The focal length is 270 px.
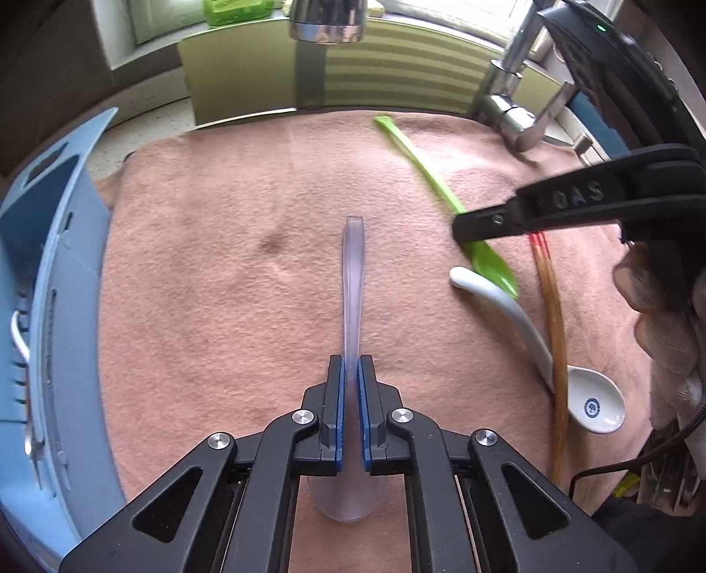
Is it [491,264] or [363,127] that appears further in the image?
[363,127]

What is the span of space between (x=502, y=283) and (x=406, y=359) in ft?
0.254

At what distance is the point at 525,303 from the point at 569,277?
2.62 inches

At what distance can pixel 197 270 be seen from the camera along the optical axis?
133 millimetres

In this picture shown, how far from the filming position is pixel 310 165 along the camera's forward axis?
16.5 cm

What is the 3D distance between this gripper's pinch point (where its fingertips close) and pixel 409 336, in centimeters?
3.4

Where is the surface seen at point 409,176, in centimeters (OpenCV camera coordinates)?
(4.3, -8.1, 17.2)

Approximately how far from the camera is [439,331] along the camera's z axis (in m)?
0.136

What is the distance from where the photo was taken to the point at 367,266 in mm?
144

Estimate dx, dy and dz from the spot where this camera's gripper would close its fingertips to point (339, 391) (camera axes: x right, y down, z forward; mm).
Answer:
(-3, 1, -36)

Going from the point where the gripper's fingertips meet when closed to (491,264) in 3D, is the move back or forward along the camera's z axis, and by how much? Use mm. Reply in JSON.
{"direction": "forward", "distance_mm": 20}

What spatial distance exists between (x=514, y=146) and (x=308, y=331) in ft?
0.838

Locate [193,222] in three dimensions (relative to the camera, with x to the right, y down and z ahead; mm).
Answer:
(-95, -43, 144)

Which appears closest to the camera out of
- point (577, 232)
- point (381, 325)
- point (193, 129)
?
point (381, 325)

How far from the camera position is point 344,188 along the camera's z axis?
16.1 cm

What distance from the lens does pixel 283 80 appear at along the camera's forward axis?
7.91 inches

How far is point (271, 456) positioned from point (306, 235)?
0.373 ft

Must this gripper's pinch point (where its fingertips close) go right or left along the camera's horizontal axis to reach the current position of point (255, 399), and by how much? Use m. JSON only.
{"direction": "left", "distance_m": 0.043}

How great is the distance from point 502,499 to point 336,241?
13.7 cm

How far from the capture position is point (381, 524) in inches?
3.85

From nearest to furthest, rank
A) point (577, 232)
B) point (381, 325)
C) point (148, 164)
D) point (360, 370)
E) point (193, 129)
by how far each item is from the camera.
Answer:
point (360, 370)
point (381, 325)
point (148, 164)
point (577, 232)
point (193, 129)

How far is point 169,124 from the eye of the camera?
216 millimetres

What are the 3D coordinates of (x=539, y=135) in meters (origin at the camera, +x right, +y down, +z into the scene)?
(0.188, -0.154, 0.184)

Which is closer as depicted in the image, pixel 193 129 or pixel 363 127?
pixel 363 127

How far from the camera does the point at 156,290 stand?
0.422 ft

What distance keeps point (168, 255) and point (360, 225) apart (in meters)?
0.116

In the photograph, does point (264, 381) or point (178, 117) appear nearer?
point (264, 381)
